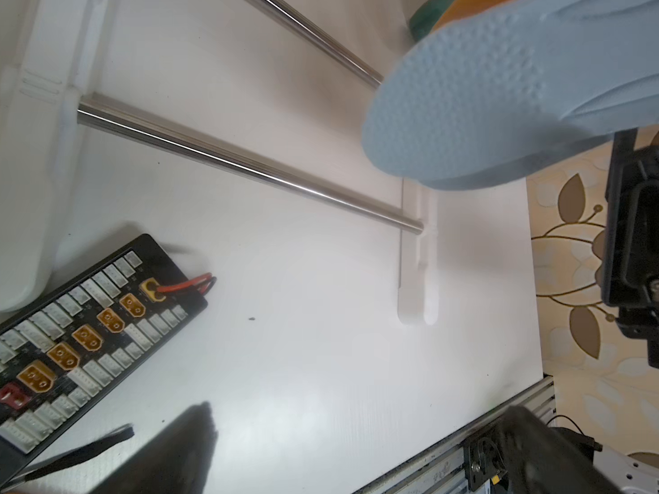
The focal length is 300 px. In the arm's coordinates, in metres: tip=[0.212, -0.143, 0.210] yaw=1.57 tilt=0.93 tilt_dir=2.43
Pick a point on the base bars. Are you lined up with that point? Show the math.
Base bars: pixel (246, 165)
Where the gripper would land if lowered straight down: (196, 355)
Gap right in the picture ≈ 0.027 m
Gap up in the picture ≈ 0.159 m
Picture right, in the arm's axes = (cos(yaw), sin(yaw)) = (cos(1.57), sin(1.57)) = (0.001, 1.000)
Picture up, in the arm's axes = (-sin(yaw), cos(yaw)) = (-1.000, 0.001)
Move = gap right × picture right + gap up × picture up = 0.027 × (0.001, 1.000) + 0.159 × (-1.000, 0.001) = (-0.159, 0.027) m
Target = tip + move = (0.212, -0.143) + (-0.159, 0.027) = (0.053, -0.116) m
Length of the move = √((-0.159)² + 0.027²) = 0.161 m
Lined up (within 0.02 m)? 0.161 ≥ 0.02, so no
